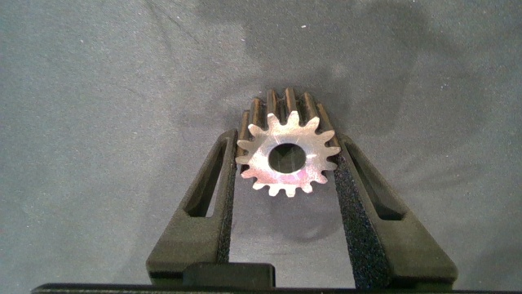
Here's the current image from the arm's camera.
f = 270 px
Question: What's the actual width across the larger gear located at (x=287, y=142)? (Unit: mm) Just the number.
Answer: 40

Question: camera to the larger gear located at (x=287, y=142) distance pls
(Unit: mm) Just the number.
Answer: 105

